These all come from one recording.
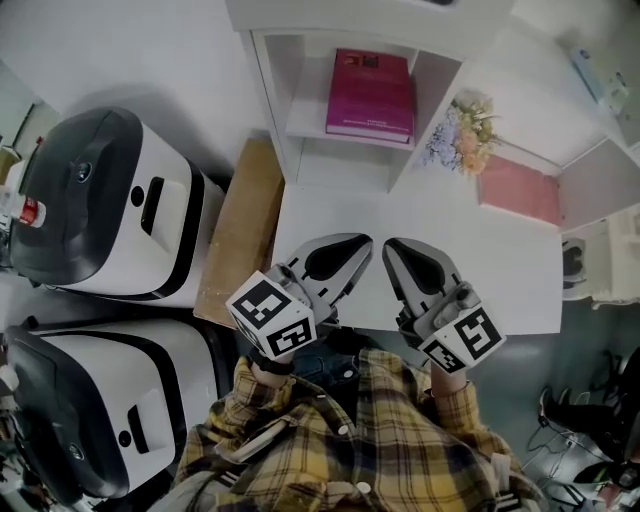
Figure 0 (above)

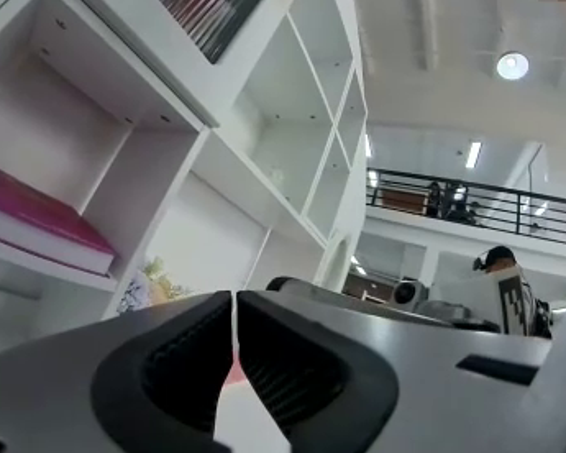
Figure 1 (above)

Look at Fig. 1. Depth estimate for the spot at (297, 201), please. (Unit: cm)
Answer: 66.9
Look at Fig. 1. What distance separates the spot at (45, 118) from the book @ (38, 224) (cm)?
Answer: 26.0
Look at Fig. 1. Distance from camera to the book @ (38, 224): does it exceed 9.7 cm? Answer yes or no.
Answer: Yes
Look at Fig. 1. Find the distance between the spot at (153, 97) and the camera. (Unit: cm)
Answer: 25.1
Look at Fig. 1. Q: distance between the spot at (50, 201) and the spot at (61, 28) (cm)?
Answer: 26.3
